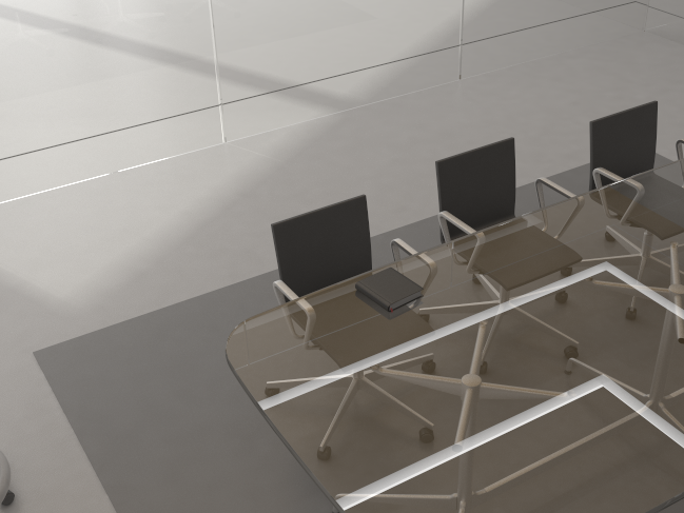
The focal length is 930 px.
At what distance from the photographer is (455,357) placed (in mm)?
2961

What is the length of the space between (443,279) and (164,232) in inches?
87.2

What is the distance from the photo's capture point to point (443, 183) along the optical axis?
3988mm

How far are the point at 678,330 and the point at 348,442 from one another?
119 centimetres

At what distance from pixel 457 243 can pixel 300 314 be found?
0.72 meters

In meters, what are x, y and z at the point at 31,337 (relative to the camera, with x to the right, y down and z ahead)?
(-1.44, 0.38, 4.32)

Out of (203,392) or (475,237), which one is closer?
(475,237)

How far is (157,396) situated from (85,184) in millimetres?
2084

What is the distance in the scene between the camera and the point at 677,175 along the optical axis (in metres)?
3.95

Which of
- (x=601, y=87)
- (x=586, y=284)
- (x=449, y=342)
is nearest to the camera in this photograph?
(x=449, y=342)

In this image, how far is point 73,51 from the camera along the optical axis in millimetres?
5248

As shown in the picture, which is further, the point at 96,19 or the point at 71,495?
the point at 96,19

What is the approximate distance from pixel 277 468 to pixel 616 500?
58.8 inches

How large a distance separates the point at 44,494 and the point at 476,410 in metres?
1.74

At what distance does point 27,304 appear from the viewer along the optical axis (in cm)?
455

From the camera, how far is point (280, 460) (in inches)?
142

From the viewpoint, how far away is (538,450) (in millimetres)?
2603

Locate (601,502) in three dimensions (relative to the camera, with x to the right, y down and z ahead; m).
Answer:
(0.68, 0.65, 2.43)

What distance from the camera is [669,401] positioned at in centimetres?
276

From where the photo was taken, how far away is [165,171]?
225 inches

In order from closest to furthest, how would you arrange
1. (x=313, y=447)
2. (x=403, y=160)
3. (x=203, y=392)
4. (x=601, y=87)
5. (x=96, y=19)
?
(x=313, y=447) → (x=203, y=392) → (x=96, y=19) → (x=403, y=160) → (x=601, y=87)

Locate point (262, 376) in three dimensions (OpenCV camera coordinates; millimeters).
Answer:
(-246, 374, 2909)

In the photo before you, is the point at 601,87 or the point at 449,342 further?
the point at 601,87
